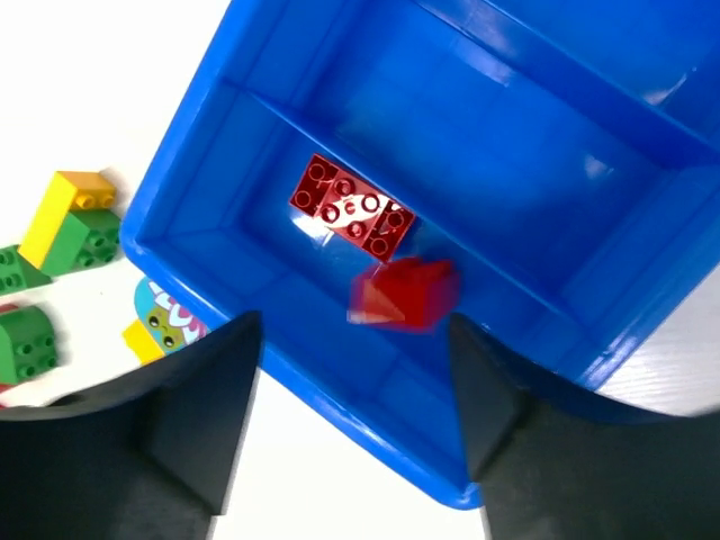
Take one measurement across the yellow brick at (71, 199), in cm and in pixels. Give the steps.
Real size ~ 6.5 cm
Endpoints: (20, 244), (100, 175)
Apparent size = sqrt((100 - 20)**2 + (244 - 175)**2) = 106 px
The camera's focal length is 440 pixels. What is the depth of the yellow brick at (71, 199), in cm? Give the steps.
Distance from the camera = focal length * real size / apparent size = 440 * 6.5 / 106 = 27.0 cm
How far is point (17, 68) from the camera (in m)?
0.293
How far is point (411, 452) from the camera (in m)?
0.184
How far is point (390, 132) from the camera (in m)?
0.241
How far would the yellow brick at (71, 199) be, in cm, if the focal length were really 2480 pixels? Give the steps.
Distance from the camera = focal length * real size / apparent size = 2480 * 6.5 / 106 = 152.1 cm
